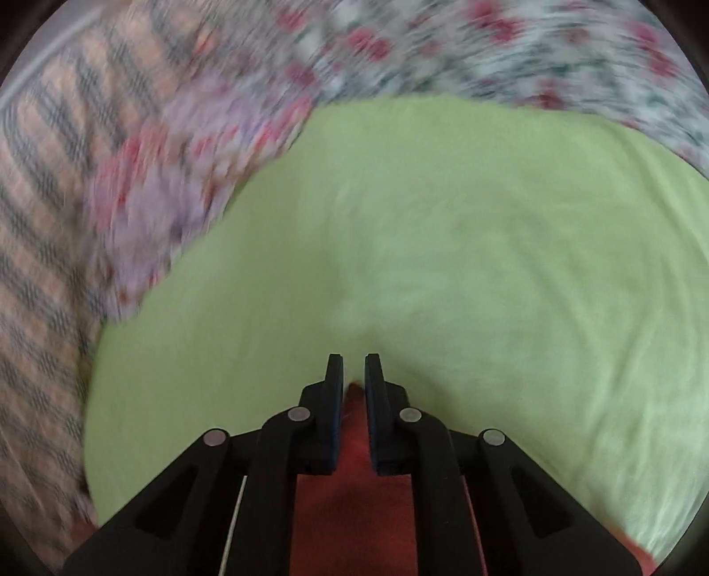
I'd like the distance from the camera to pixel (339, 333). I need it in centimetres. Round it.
17

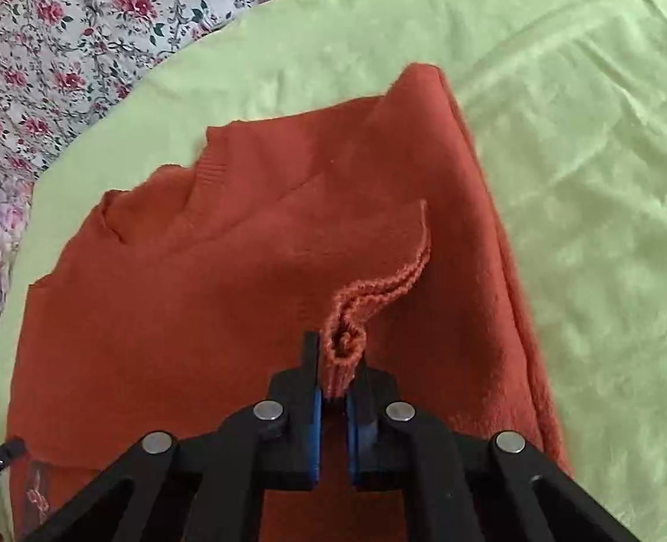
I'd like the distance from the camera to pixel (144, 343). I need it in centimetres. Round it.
18

